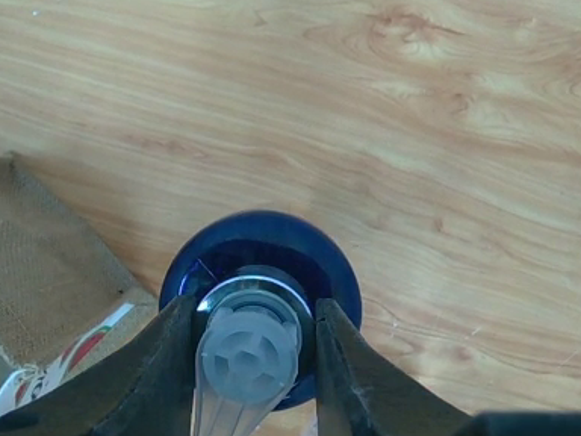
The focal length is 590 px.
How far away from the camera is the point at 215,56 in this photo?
377mm

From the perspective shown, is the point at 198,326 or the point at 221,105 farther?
the point at 221,105

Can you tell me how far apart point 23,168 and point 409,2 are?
0.887 feet

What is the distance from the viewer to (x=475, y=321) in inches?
14.55

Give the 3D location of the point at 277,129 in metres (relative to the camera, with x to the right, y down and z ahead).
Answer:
(-0.008, -0.056, 0.375)

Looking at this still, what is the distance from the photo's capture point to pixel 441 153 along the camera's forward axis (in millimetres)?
368

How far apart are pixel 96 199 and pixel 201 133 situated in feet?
0.270

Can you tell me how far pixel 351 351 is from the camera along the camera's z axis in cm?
10.5

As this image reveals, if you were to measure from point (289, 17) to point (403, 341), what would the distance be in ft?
0.710

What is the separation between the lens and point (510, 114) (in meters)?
0.364

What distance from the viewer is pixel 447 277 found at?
0.370 meters

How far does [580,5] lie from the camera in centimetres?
36.0

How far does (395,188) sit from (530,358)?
0.136 meters

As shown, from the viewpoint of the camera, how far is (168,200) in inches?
15.02

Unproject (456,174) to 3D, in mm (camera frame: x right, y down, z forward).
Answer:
(103, -27, 368)

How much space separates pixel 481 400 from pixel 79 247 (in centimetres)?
27.1

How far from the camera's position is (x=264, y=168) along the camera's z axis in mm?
376

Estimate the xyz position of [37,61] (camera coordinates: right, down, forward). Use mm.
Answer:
(-166, -103, 385)

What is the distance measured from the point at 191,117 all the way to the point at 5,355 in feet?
0.639

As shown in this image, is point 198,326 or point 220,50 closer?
point 198,326

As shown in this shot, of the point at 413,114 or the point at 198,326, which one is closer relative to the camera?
the point at 198,326
